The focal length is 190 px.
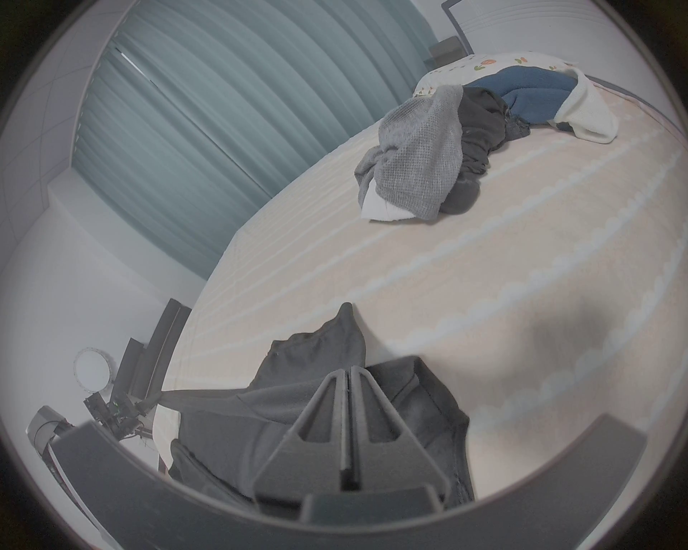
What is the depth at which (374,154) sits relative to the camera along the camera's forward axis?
283mm

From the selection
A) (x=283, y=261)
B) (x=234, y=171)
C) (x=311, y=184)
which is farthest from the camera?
(x=234, y=171)

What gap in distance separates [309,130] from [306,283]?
4.339 ft

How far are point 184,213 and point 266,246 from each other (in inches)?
69.46

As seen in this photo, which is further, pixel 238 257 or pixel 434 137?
pixel 238 257

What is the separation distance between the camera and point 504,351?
0.333 feet

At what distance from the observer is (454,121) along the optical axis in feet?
0.54

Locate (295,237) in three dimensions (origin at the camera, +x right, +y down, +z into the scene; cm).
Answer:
(-11.7, -9.3, 44.0)

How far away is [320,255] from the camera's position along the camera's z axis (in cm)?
31.6

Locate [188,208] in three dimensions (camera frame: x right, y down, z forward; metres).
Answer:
(-1.557, -0.674, 1.456)

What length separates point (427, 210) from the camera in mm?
185

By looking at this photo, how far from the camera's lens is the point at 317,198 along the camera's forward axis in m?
0.53

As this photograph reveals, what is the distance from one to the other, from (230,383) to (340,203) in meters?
0.42

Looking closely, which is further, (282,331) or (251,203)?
(251,203)

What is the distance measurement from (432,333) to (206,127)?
184.5 centimetres

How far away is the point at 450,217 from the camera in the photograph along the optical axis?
0.20 m

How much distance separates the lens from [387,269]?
0.695 feet

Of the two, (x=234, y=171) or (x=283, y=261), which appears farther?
(x=234, y=171)

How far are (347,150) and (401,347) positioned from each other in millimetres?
831

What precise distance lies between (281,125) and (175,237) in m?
1.75

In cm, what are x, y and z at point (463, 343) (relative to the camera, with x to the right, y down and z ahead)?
(9.2, 5.2, 12.4)

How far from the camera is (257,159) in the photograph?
1220 millimetres

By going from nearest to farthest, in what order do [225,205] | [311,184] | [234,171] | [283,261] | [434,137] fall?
[434,137] < [283,261] < [311,184] < [234,171] < [225,205]
